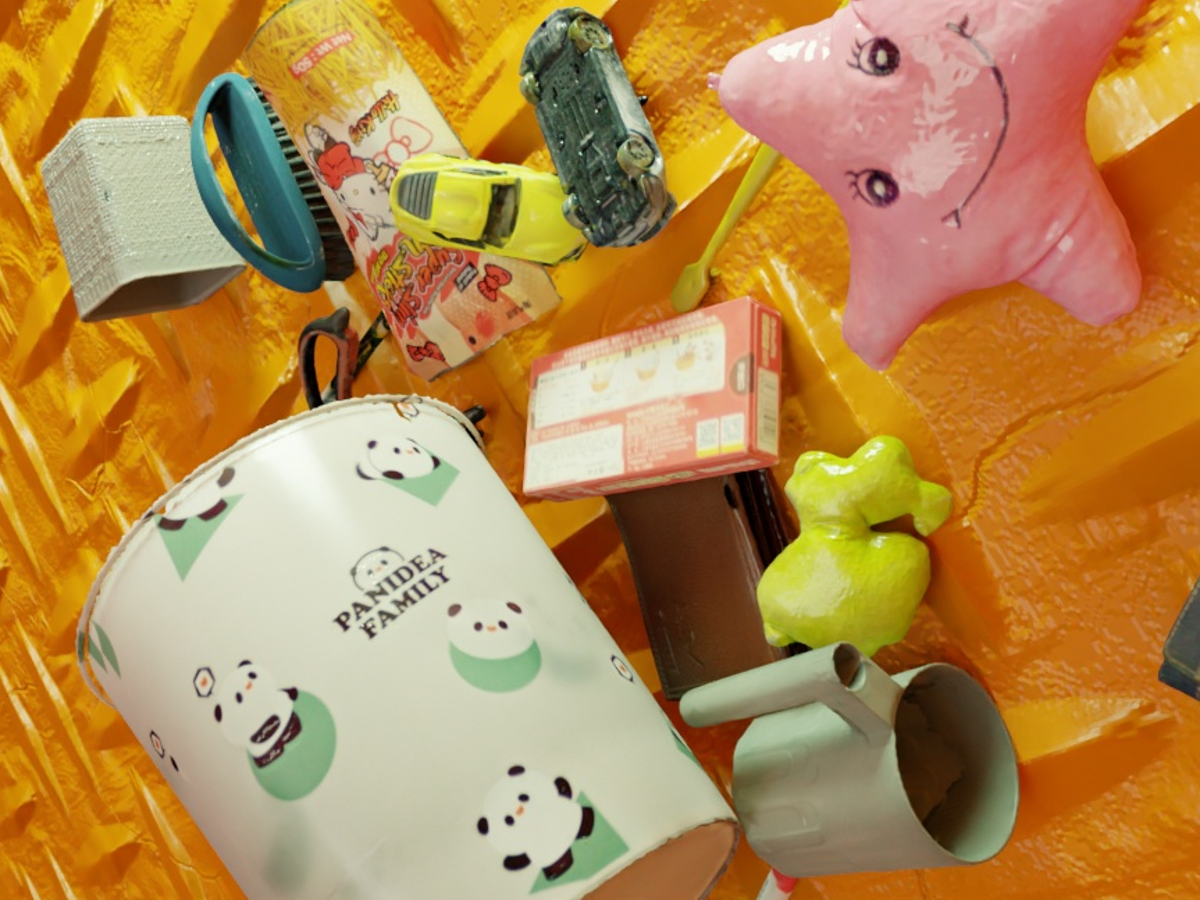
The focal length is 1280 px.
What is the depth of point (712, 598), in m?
0.62
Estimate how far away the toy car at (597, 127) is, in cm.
61.5
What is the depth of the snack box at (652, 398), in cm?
62.5
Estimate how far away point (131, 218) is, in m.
0.81
